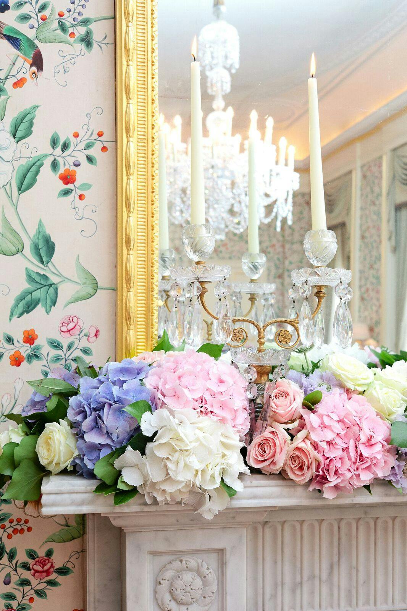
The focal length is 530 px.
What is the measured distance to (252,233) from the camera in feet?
3.15

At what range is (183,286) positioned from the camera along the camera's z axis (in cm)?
78

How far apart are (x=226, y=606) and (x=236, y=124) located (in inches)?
31.3

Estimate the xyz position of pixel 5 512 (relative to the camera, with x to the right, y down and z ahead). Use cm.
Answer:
(-33, 35, 89)

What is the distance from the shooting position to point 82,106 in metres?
0.92

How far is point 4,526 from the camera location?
890 millimetres

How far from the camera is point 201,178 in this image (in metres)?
0.75

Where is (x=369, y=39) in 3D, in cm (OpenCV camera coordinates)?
(33, -52, 104)

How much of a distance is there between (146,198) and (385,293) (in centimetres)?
51

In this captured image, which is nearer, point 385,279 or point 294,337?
point 294,337

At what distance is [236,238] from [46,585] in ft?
2.24

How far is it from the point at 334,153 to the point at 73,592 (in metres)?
0.92

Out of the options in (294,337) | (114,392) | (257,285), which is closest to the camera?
(114,392)

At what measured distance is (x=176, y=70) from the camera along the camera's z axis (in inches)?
37.4

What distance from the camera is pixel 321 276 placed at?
750 millimetres

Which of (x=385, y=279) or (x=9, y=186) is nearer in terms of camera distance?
(x=9, y=186)

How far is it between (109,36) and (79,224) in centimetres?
33

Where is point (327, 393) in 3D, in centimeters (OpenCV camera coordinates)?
(18, 12, 75)

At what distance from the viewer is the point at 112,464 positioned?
0.67 metres

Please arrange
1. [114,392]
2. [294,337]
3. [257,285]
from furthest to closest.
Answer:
[257,285] → [294,337] → [114,392]

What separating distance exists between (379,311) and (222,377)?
1.61 feet

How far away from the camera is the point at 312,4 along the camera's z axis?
3.31 ft

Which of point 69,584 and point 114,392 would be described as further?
point 69,584
